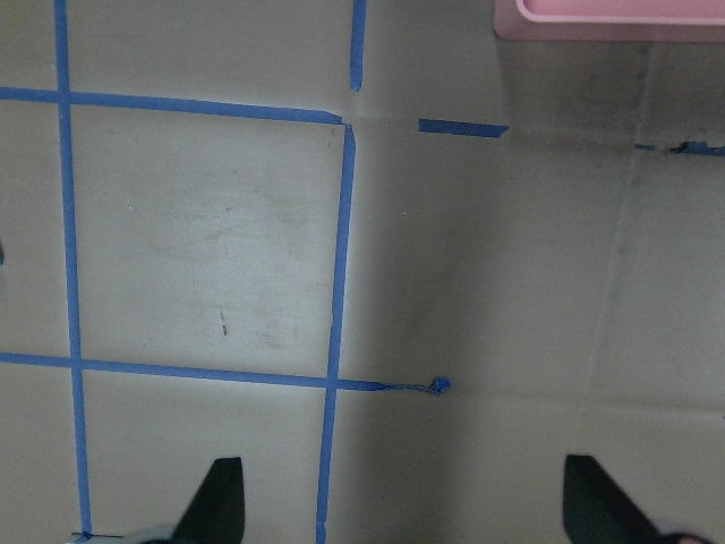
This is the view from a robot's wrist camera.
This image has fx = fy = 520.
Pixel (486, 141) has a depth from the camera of 44.0 centimetres.
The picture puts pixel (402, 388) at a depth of 49.4 centimetres.
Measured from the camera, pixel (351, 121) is 43.7 centimetres away.
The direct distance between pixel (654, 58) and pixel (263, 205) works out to 34.4 centimetres.
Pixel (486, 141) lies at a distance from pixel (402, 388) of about 23.6 centimetres.
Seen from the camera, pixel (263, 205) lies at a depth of 45.4 centimetres.
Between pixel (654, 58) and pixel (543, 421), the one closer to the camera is pixel (654, 58).
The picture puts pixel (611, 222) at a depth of 45.5 centimetres.
